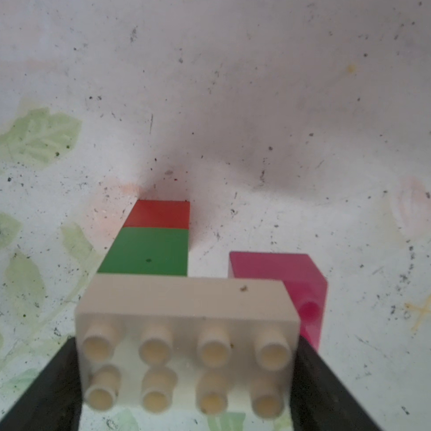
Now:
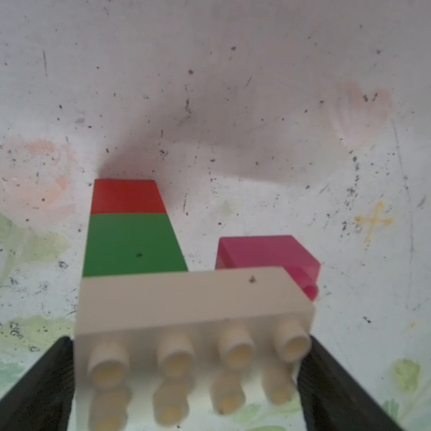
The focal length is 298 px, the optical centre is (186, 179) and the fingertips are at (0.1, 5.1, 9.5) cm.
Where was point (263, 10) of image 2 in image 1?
[342, 107]
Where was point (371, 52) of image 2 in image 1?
out of view
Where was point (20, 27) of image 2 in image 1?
[138, 94]
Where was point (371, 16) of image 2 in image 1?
out of view
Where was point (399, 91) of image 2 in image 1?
out of view
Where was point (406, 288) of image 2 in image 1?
out of view
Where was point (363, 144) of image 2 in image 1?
[421, 236]
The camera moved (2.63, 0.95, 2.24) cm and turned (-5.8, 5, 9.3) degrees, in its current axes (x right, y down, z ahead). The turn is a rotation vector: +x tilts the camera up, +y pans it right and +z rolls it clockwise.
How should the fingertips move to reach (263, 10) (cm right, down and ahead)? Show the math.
Same point in image 1: (342, 107)
Lens distortion: small, but non-square pixels can throw off triangulation
Depth ≈ 14.1 cm
Right of the camera ≈ 3.7 cm
Down from the camera ≈ -7.5 cm
Offset = (right, down, depth) − fingertips = (3.7, -7.5, 14.1) − (0.1, 5.1, 9.5) = (3.6, -12.6, 4.6) cm
Would the fingertips close on that exact spot? no
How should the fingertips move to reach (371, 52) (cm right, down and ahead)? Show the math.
Same point in image 1: out of view, so can't triangulate
Depth ≈ 15.3 cm
Right of the camera ≈ 9.6 cm
Down from the camera ≈ -6.1 cm
Offset = (right, down, depth) − fingertips = (9.6, -6.1, 15.3) − (0.1, 5.1, 9.5) = (9.5, -11.2, 5.8) cm
Would the fingertips close on that exact spot? no
